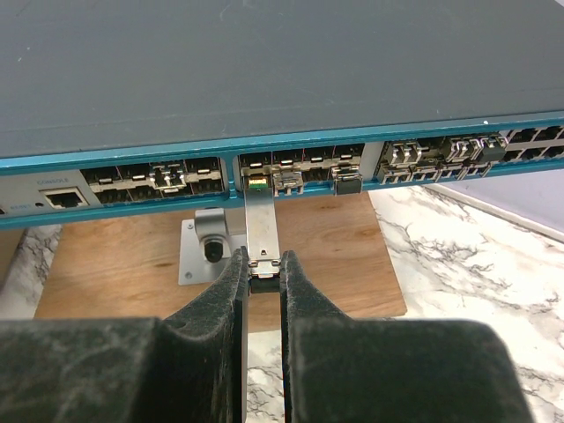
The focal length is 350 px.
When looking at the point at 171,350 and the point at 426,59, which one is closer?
the point at 171,350

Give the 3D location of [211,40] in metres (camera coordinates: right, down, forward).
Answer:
(-0.040, -0.095, 0.188)

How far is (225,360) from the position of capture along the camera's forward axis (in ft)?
0.21

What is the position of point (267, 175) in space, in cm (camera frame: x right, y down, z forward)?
(-0.8, -1.8, 16.4)

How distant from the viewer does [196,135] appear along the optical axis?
0.14 meters

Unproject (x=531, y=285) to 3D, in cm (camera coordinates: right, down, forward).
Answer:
(31.4, 9.1, 43.4)

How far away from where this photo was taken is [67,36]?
18.6 cm

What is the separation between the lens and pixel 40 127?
0.471ft

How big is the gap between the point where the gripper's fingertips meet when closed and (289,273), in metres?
0.04

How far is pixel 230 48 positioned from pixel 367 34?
0.256 feet

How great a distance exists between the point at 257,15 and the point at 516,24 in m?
0.16

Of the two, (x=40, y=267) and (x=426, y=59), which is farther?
(x=40, y=267)

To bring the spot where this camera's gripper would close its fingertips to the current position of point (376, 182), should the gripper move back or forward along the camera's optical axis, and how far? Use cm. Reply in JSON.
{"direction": "forward", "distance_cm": 3.4}

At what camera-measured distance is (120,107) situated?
15.3 centimetres

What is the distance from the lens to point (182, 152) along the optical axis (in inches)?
5.52

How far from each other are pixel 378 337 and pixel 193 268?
428mm

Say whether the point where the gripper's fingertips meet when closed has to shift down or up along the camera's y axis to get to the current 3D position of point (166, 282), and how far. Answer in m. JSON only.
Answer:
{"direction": "down", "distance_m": 0.066}

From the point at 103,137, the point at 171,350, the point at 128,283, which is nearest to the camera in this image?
the point at 171,350

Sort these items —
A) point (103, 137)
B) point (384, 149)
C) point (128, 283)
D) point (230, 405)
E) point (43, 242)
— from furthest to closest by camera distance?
point (43, 242) → point (128, 283) → point (384, 149) → point (103, 137) → point (230, 405)

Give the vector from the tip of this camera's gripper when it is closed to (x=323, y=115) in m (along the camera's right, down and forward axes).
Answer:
(0.023, -0.063, 0.005)

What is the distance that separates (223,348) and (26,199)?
0.460 feet

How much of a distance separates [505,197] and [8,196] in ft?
1.87

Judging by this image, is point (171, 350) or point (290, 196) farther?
point (290, 196)

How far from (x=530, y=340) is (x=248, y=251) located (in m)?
0.41

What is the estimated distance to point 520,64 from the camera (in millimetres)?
182

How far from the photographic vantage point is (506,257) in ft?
1.51

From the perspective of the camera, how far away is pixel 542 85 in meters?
0.17
